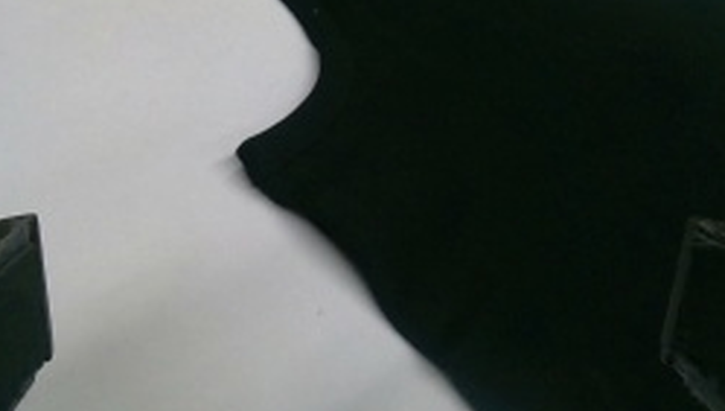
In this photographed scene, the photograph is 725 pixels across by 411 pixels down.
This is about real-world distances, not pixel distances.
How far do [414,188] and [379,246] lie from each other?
3.5 cm

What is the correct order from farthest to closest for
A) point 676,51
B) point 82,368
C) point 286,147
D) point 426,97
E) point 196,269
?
point 676,51 > point 426,97 > point 286,147 > point 196,269 > point 82,368

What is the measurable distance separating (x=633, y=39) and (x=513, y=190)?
0.501 ft

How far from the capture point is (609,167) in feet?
0.963

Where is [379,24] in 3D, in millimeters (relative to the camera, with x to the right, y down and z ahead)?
(8, -94, 331)

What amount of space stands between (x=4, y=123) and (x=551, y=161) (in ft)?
0.770

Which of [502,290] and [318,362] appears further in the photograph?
[502,290]

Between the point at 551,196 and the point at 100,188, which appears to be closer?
the point at 100,188

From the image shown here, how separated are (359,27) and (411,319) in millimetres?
166

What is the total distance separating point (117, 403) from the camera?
0.616ft

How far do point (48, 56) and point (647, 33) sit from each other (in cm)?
32.0

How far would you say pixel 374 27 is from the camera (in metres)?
0.328

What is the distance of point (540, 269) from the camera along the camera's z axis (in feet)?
0.817

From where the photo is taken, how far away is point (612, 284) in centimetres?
25.1

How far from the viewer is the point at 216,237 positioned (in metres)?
0.232

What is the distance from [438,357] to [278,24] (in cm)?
19.0

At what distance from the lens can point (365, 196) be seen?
0.255m

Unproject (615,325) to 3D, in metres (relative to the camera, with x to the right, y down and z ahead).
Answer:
(0.091, 0.043, 0.240)

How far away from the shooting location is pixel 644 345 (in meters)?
0.237

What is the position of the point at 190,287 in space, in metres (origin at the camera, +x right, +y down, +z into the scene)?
(-0.060, 0.029, 0.217)

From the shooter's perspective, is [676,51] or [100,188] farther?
[676,51]

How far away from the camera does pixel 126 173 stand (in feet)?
0.797

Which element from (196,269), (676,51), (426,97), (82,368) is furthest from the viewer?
(676,51)
